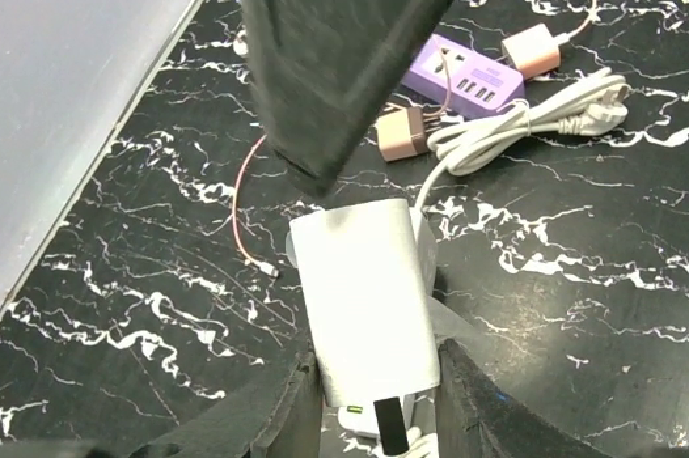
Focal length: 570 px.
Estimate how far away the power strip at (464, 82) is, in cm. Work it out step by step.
Physical size ~ 5.8 cm
Endpoints: (452, 111), (478, 53)
Size in pixels = sqrt((478 - 452)**2 + (111 - 53)**2) = 64 px
Distance = focal length * physical size / size in pixels = 570 * 5.8 / 64 = 51.7 cm
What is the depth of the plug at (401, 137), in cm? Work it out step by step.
Physical size ~ 4.5 cm
Endpoints: (397, 110), (405, 157)
Size in pixels = sqrt((405 - 397)**2 + (157 - 110)**2) = 48 px
Distance = focal length * physical size / size in pixels = 570 * 4.5 / 48 = 53.4 cm
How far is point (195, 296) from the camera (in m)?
0.547
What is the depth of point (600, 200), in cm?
47.7
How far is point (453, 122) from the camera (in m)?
0.550
